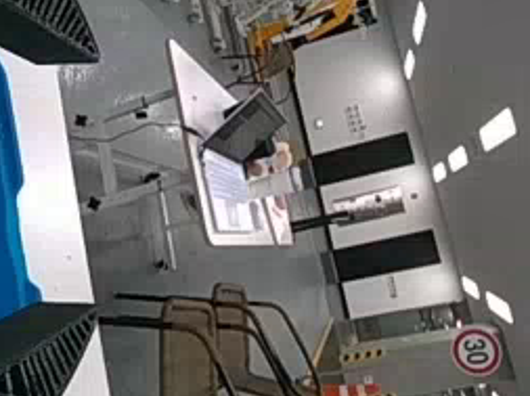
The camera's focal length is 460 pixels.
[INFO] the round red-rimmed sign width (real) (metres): 0.45
